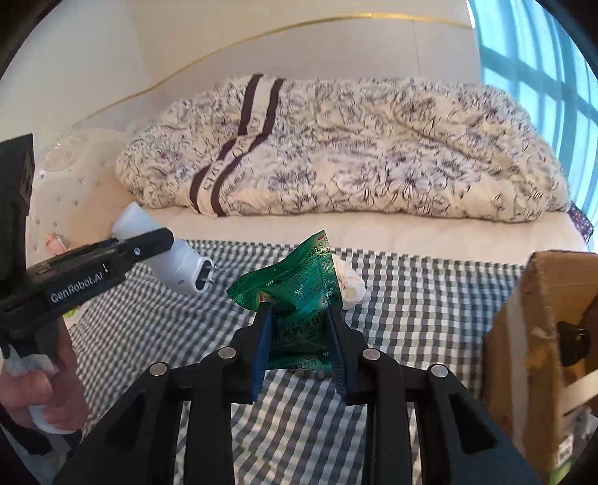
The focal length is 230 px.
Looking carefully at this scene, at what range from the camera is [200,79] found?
1043mm

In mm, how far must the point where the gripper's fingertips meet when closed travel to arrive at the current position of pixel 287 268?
28

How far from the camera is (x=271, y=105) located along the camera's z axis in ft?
2.41

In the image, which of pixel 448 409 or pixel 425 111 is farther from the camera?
pixel 425 111

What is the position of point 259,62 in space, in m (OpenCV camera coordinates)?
(-0.204, -0.999, 0.905)

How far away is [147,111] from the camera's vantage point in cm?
118.7

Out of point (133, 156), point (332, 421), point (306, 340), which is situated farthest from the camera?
point (133, 156)

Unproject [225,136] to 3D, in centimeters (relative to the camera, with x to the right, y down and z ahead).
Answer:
(-26.3, -41.0, 72.5)

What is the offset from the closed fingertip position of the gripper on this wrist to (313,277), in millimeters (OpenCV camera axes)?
(7, -22, 0)

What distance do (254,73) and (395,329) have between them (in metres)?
1.32

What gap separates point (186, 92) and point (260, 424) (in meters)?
1.70

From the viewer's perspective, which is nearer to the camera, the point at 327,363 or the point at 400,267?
the point at 327,363

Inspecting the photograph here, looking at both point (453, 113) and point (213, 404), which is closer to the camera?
point (213, 404)

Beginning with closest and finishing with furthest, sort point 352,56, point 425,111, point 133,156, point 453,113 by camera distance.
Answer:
point 453,113, point 425,111, point 133,156, point 352,56

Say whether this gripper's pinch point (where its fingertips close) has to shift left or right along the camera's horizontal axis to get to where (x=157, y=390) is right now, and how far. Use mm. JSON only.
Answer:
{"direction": "left", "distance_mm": 47}

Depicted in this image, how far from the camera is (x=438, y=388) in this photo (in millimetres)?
55

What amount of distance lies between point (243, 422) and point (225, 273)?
25.8cm

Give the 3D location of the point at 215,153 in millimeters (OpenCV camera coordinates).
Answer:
(-274, -324, 683)

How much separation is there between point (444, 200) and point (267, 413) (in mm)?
445

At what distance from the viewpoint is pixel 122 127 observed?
104.0 cm

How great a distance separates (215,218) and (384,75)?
38.68 inches

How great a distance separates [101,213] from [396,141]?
3.531 ft

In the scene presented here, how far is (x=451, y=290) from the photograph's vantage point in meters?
0.28

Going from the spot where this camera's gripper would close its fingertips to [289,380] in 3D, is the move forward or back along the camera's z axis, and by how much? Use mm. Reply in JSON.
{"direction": "forward", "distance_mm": 118}

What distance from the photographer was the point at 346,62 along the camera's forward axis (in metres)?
0.81

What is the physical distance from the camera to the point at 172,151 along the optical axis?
28.83 inches

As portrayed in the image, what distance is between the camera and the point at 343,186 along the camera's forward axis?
0.43 meters
